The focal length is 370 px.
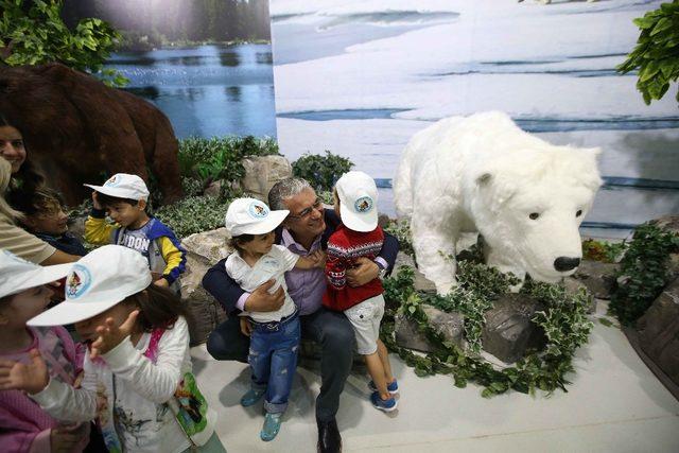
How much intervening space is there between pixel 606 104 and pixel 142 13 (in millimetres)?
5183

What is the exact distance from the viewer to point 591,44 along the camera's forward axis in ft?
12.5

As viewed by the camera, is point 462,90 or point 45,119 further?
point 462,90

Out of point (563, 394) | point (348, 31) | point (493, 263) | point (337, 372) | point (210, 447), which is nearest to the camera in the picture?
point (210, 447)

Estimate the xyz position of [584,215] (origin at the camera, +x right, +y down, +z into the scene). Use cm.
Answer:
(140, -6, 214)

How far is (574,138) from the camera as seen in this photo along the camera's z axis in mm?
4188

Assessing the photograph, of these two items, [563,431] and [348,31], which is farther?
[348,31]

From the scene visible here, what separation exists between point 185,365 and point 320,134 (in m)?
3.71

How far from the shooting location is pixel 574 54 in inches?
153

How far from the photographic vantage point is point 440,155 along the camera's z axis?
8.79ft

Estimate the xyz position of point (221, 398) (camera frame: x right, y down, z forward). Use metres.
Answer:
(-0.69, 1.00, 2.18)

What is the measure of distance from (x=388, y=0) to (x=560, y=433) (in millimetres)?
4125

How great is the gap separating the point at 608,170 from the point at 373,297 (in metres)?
3.87

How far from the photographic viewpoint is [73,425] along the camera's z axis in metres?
1.13

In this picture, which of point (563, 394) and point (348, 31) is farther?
point (348, 31)

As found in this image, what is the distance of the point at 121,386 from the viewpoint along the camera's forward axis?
121cm

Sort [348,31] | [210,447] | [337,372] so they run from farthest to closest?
[348,31] → [337,372] → [210,447]

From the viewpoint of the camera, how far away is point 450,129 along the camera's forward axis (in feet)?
9.34

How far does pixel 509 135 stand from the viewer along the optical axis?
245cm

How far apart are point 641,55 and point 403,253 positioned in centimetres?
246

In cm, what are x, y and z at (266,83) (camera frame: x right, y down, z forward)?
(-87, -172, 448)

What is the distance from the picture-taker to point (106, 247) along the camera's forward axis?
43.0 inches

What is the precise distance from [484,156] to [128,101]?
320cm
